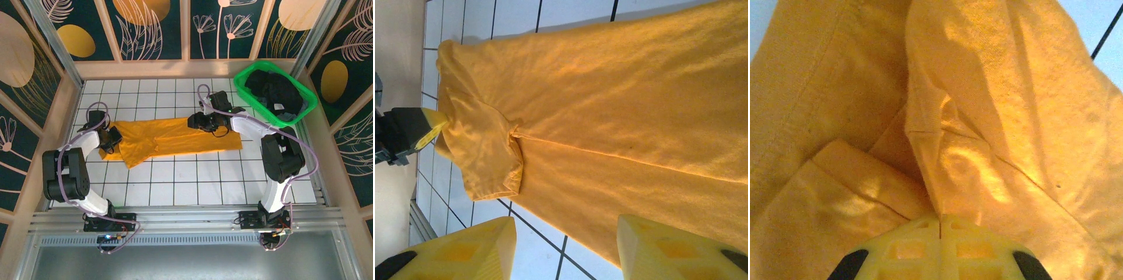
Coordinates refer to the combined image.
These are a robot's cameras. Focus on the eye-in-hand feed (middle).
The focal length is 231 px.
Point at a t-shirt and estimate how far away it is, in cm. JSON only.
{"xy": [625, 117], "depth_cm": 18.2}
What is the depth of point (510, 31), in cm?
29.4
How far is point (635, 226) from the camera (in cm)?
7.7
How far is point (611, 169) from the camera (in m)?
0.194
